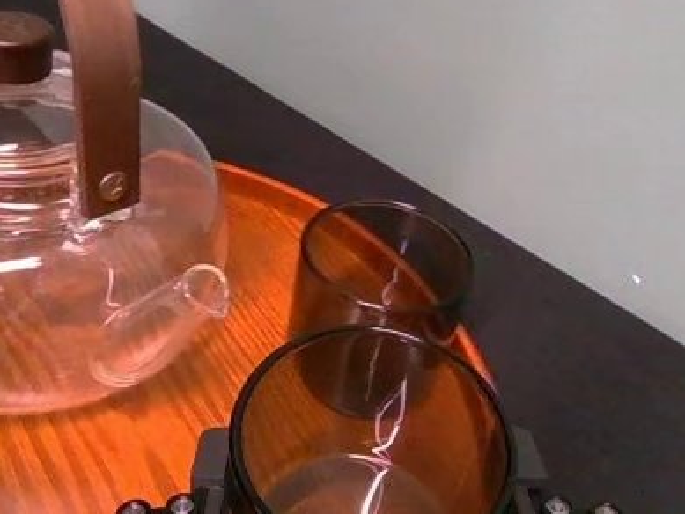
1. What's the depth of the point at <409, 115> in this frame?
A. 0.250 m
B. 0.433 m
B
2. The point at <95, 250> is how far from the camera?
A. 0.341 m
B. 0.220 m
B
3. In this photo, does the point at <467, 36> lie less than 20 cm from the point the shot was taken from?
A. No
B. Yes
A
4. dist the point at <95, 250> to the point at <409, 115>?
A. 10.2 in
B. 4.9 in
A
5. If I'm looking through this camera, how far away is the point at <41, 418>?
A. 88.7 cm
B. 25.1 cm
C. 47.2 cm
B
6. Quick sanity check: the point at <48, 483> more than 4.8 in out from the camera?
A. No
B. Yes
B
